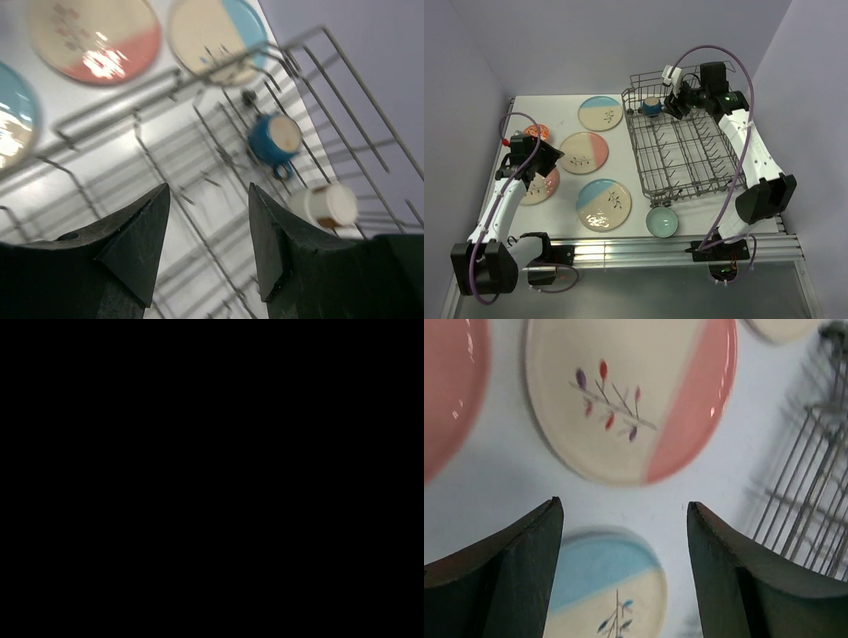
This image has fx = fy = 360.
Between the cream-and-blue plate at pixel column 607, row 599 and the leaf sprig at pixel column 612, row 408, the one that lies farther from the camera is the cream-and-blue plate.
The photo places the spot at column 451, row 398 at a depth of 212 millimetres.
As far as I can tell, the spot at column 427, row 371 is 200 millimetres from the camera.
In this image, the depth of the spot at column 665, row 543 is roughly 384 millimetres.
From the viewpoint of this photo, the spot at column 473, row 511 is 249 millimetres away.
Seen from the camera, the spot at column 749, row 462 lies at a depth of 433 millimetres.
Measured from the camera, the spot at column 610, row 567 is 334 millimetres away.
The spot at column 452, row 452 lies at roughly 225 millimetres from the camera.
